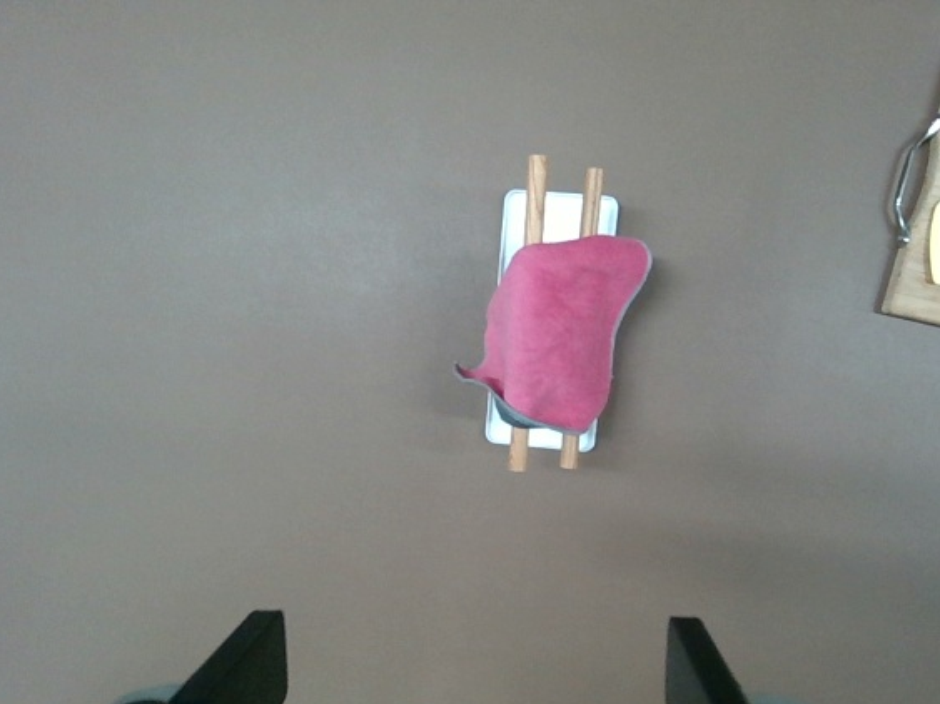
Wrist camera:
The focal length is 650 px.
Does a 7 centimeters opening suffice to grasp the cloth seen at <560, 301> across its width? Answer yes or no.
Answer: No.
